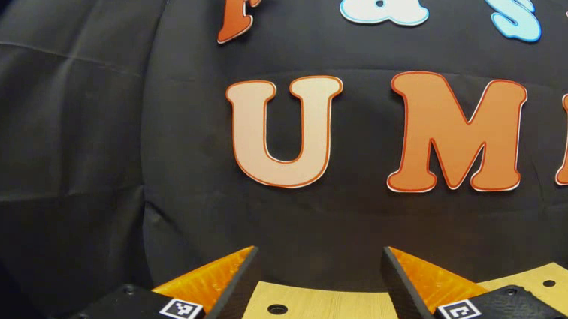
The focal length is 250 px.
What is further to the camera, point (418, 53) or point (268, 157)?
point (268, 157)

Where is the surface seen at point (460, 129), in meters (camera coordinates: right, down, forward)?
(0.389, -0.074, 0.427)

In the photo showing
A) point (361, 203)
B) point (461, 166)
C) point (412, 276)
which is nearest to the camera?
point (412, 276)

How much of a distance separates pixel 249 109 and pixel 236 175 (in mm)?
227

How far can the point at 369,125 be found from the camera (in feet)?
1.78

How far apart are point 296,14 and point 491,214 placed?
0.83 meters

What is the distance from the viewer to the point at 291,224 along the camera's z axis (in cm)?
66.9

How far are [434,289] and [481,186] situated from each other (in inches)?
20.48

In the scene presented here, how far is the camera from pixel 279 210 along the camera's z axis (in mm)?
677

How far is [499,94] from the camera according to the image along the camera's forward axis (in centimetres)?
35.7

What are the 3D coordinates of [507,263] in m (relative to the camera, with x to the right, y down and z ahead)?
(0.644, 0.380, 0.413)

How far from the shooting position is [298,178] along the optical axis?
0.64 meters

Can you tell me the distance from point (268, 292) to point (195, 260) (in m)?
0.27

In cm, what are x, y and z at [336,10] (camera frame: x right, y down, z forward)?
(12.8, -47.2, 53.6)

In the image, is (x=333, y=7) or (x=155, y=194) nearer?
(x=333, y=7)

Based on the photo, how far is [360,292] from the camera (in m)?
0.63

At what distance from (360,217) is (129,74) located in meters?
0.86

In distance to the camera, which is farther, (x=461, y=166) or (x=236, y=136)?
(x=236, y=136)

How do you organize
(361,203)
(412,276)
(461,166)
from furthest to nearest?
(361,203) → (461,166) → (412,276)

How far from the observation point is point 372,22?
0.49 meters

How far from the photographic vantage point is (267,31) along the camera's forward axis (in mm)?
626

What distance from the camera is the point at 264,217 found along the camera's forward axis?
0.70m

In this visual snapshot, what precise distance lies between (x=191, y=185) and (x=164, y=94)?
351mm
